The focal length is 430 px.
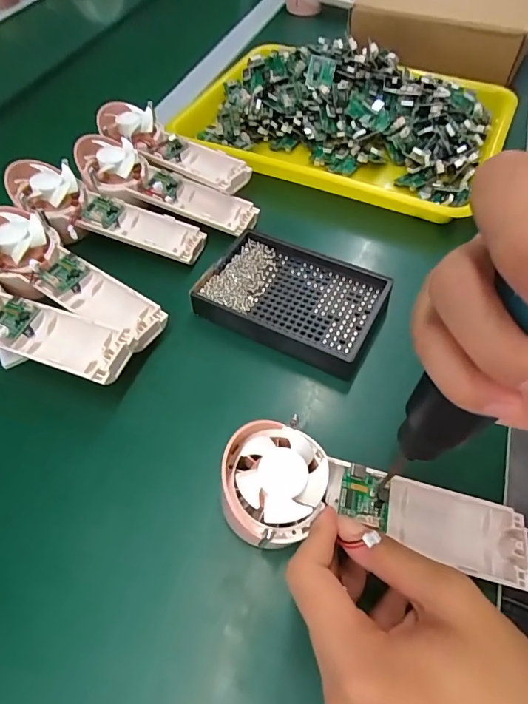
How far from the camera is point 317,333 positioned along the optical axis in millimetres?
322

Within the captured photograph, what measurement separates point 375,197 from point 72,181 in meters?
0.274

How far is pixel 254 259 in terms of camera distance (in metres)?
0.362

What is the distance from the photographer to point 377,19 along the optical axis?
1.732ft

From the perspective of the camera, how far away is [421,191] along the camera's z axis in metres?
0.409

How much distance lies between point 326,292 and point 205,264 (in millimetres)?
114

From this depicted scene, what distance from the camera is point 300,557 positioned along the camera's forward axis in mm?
194

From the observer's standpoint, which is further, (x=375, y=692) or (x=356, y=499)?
(x=356, y=499)

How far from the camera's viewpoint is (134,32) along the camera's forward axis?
745 mm

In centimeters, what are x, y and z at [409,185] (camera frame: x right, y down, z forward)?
(14.5, -16.6, 42.4)

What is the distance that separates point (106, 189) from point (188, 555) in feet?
1.043

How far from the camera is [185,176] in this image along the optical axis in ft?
1.329

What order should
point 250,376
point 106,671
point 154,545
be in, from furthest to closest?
point 250,376 → point 154,545 → point 106,671

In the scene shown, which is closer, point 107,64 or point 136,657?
point 136,657

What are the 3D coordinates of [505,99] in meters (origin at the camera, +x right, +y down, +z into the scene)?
(0.271, -0.283, 0.477)

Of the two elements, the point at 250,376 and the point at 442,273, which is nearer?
the point at 442,273

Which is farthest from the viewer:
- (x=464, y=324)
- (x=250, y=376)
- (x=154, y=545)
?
(x=250, y=376)

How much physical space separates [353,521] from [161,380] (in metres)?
0.180

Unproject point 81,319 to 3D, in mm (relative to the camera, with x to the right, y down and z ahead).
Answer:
(-131, -23, 306)

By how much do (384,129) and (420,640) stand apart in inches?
17.68

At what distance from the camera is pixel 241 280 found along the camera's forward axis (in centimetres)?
34.8

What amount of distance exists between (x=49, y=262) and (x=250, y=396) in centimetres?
19.8

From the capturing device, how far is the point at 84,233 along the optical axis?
14.84 inches
